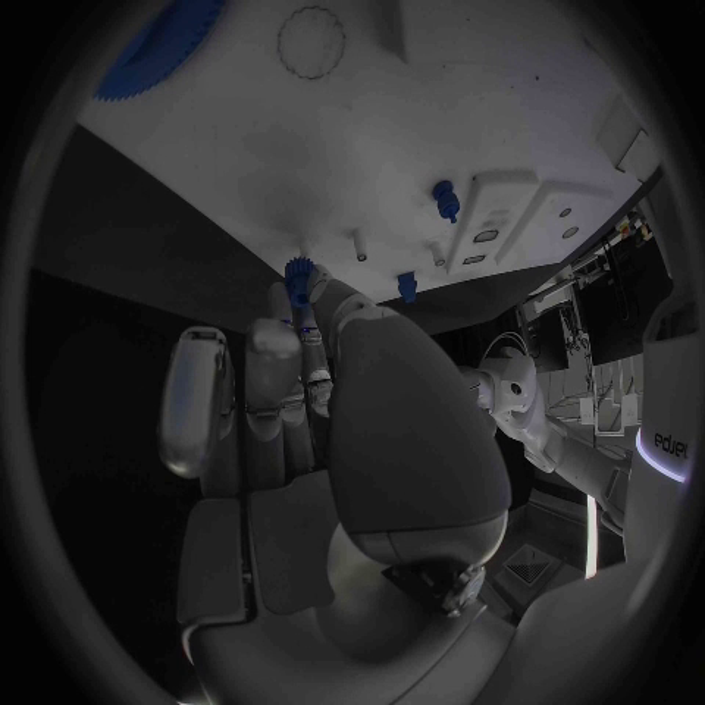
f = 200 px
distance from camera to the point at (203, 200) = 79 mm
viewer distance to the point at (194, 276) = 136 mm
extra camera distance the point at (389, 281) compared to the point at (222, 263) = 86 mm
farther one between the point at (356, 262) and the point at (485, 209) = The point at (356, 262)
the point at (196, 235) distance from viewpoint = 100 mm
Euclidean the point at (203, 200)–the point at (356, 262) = 129 mm
